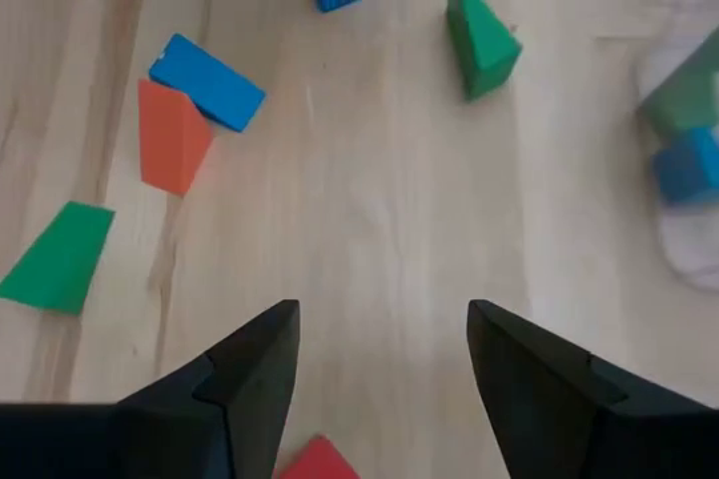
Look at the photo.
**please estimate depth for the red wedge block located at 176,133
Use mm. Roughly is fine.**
It's 225 mm away.

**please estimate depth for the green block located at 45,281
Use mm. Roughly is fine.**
It's 219 mm away.

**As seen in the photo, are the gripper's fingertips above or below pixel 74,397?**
In the photo, the gripper's fingertips are above pixel 74,397.

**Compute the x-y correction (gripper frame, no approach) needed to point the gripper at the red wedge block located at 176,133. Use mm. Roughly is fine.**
98 mm left and 29 mm up should do it.

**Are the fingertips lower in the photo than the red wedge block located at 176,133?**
Yes.

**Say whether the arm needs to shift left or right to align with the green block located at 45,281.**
Going by the photo, left.

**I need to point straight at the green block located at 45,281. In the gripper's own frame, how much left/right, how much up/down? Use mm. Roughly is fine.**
The sideways and vertical offset from the gripper's axis to the green block located at 45,281 is 163 mm left and 41 mm down.

